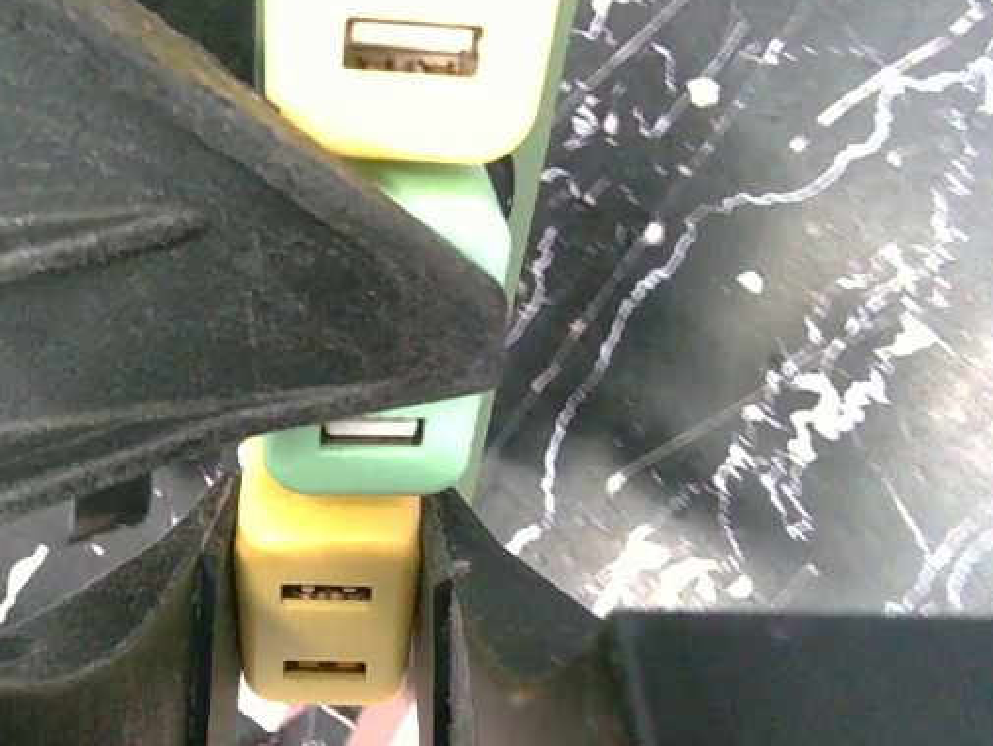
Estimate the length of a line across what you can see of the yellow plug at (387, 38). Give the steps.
Real span ≈ 2.6 cm
Edges: (264, 38), (551, 38)
Span in pixels = 551 - 264 = 287 px
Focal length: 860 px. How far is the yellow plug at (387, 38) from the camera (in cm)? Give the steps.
Distance = focal length * real span / span in pixels = 860 * 2.6 / 287 = 7.8 cm
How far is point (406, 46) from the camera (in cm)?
7.9
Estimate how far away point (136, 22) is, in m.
0.067
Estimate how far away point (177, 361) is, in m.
0.082
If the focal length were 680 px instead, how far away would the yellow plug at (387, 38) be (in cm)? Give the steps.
Distance = focal length * real span / span in pixels = 680 * 2.6 / 287 = 6.2 cm
